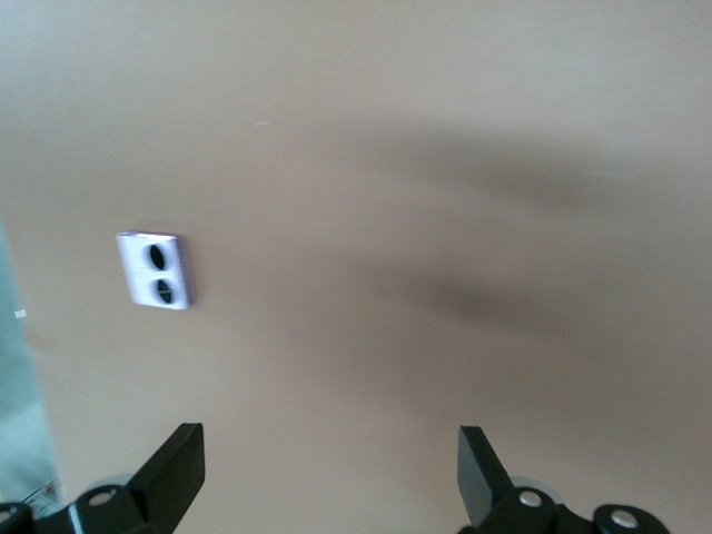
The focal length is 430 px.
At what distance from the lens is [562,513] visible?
0.333ft

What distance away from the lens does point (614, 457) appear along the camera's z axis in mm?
369

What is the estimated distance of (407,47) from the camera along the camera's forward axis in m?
0.32

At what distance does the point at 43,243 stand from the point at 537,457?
0.63 metres

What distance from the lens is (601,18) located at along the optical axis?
0.883 feet

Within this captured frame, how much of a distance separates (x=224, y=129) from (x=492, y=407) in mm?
357

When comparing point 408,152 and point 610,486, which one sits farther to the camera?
point 610,486

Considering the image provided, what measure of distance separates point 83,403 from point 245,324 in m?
0.38

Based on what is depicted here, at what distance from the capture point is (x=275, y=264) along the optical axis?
430 mm

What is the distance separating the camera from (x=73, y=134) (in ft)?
1.54

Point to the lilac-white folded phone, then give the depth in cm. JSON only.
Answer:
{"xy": [156, 270], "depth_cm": 47.2}

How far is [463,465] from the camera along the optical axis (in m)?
0.14

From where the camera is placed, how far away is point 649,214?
0.30 meters

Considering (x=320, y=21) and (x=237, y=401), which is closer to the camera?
(x=320, y=21)

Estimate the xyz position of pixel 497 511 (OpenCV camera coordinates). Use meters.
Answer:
(0.033, 0.057, 0.101)

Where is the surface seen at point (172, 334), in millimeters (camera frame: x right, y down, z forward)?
(-227, 76, 523)

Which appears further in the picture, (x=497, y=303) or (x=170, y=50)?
(x=170, y=50)

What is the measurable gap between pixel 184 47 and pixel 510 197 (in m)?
0.31
